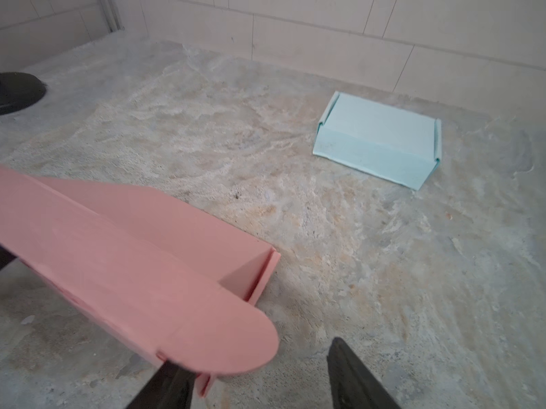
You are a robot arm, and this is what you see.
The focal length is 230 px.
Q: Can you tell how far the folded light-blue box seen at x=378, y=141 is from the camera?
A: 29.8 centimeters
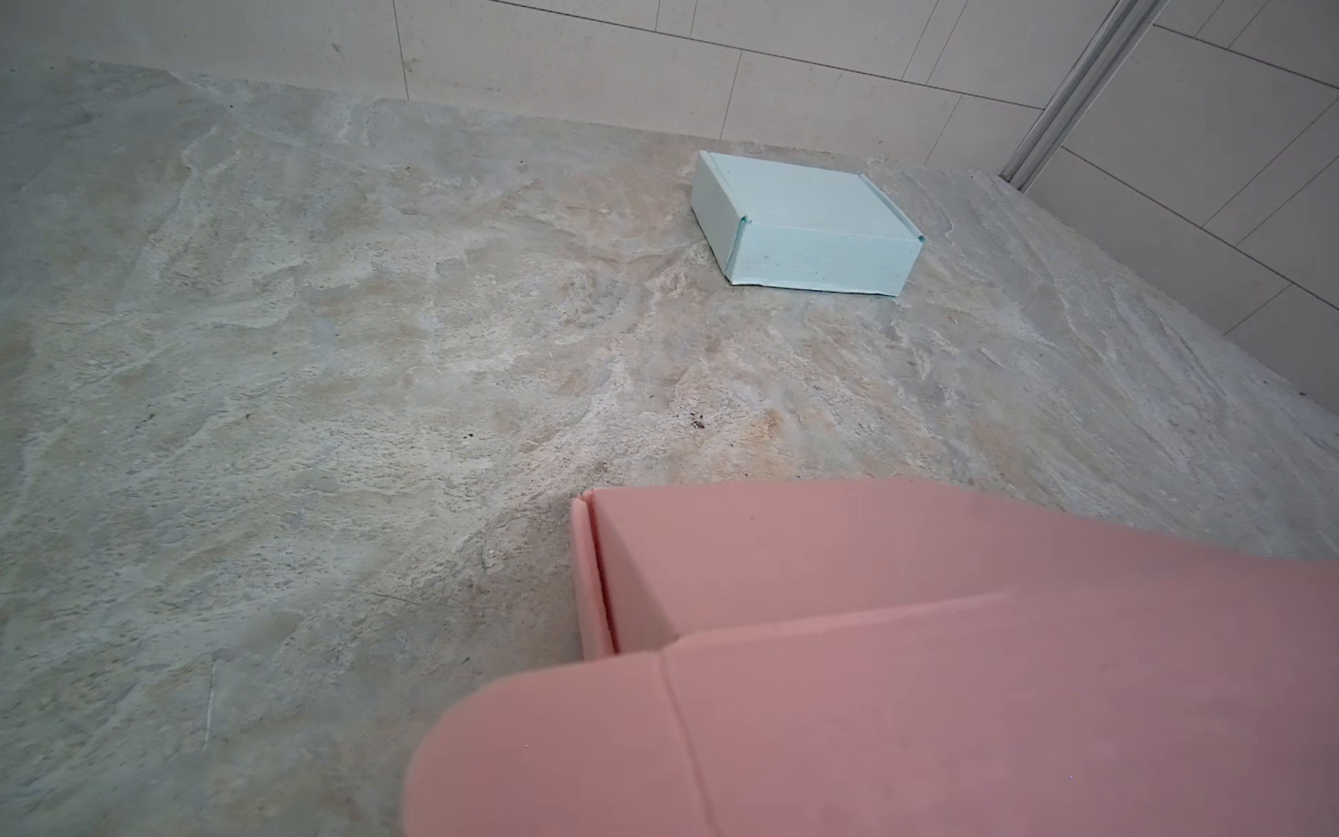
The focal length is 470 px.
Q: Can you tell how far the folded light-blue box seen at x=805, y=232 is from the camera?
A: 32.8 centimeters
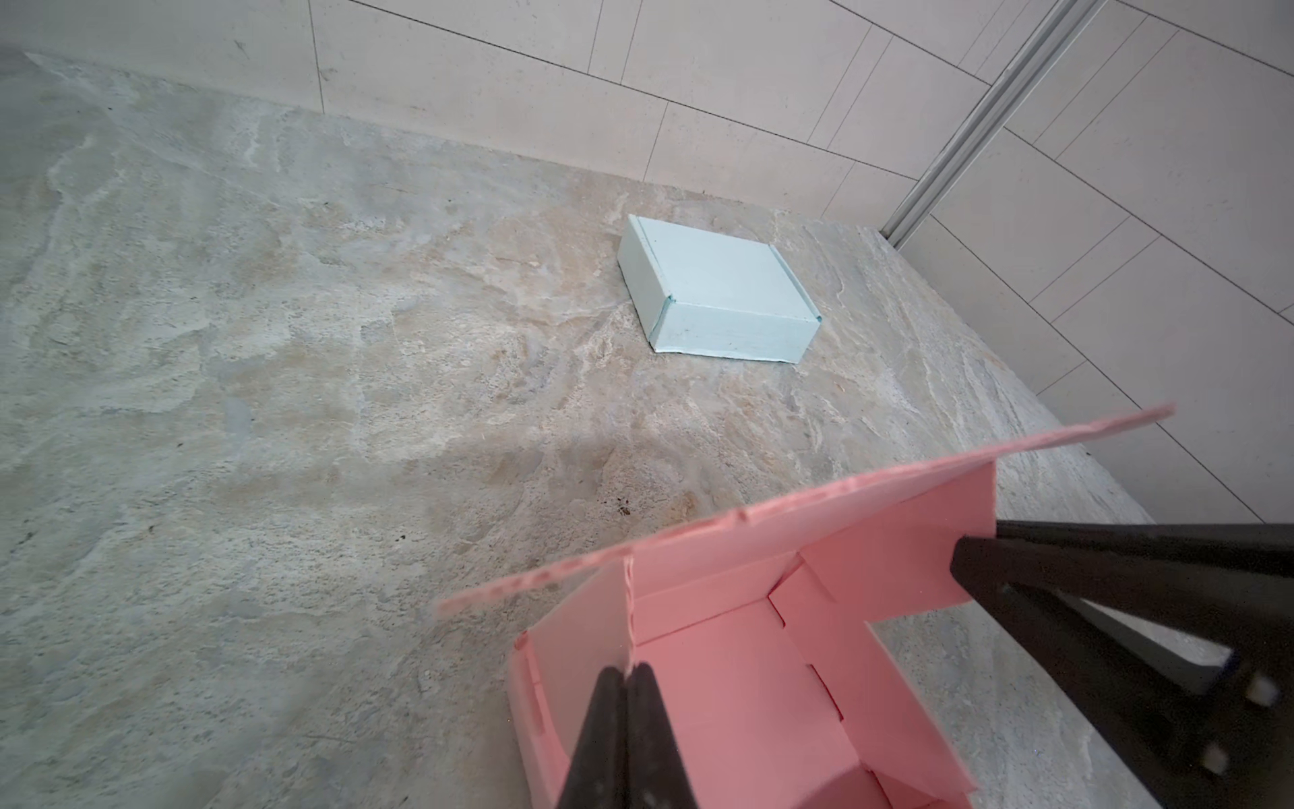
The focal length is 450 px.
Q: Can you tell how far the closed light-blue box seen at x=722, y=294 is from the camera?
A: 35.4 centimeters
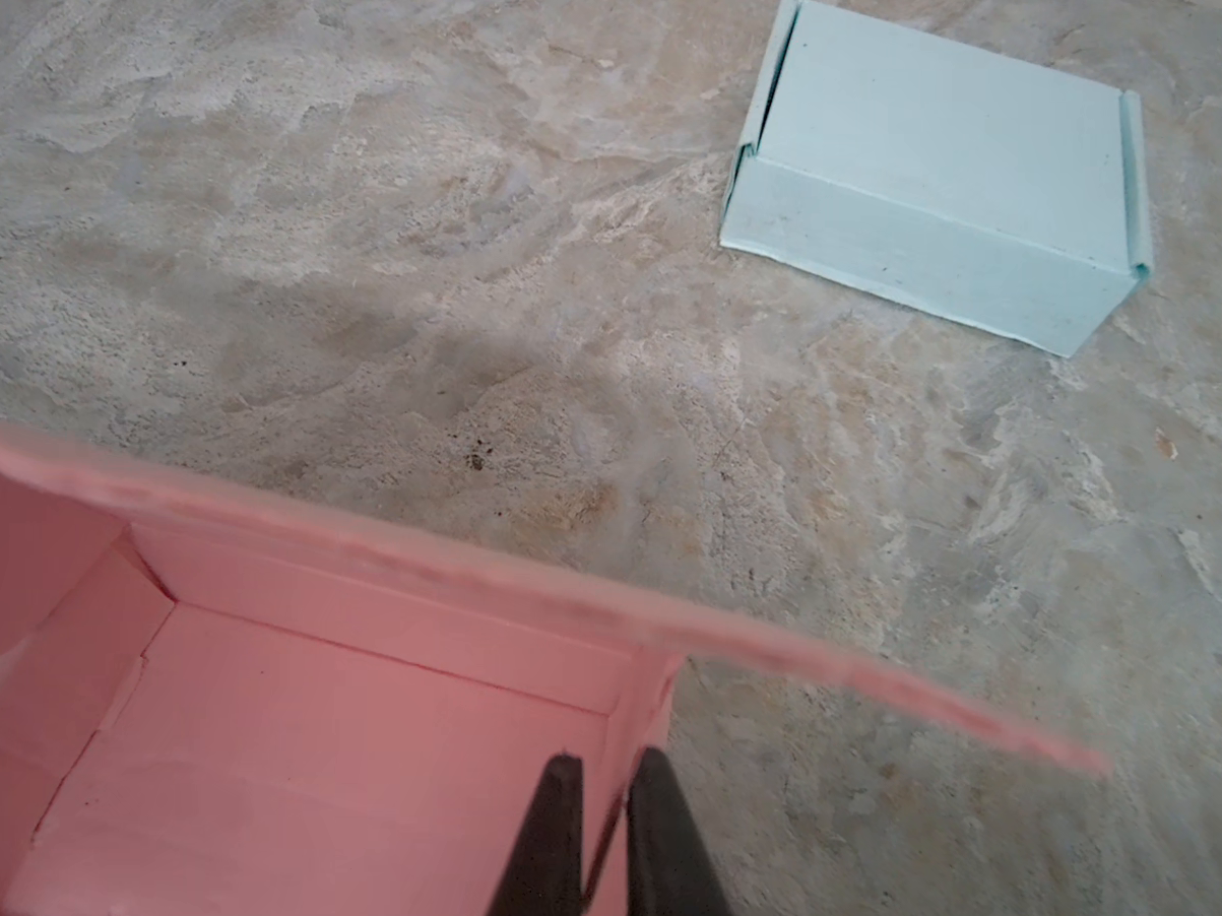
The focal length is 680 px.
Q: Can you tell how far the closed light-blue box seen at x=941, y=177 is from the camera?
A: 26.4 centimeters
